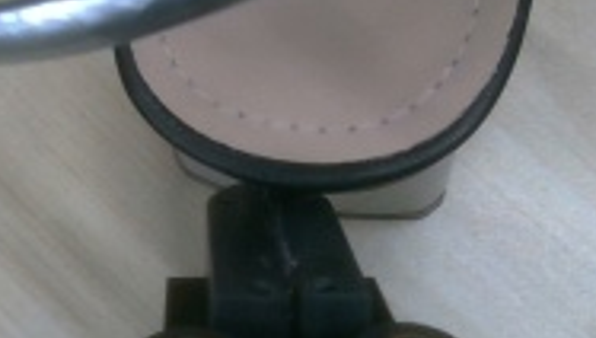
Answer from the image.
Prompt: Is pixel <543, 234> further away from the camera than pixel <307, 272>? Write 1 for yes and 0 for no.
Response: 1

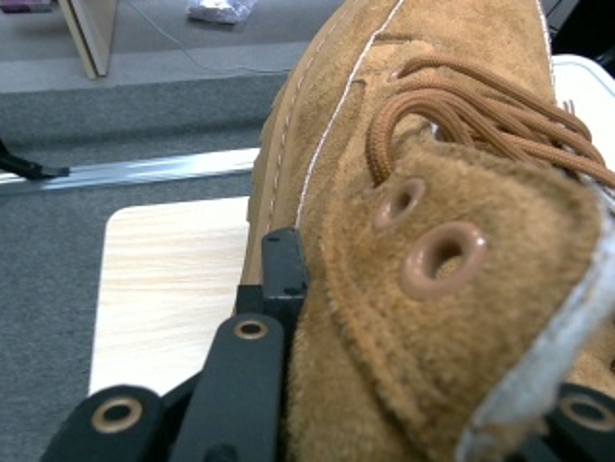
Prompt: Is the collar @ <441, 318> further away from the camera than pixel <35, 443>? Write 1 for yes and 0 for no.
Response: 0

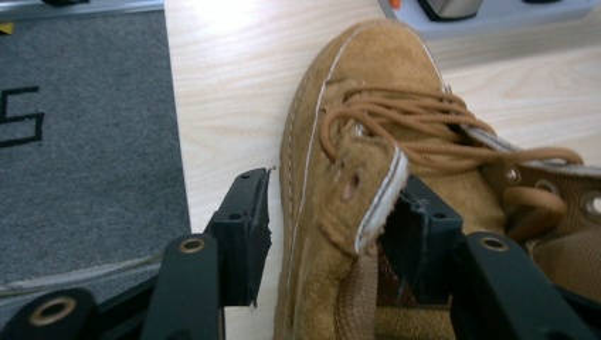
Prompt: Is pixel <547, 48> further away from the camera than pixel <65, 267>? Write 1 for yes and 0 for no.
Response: 0

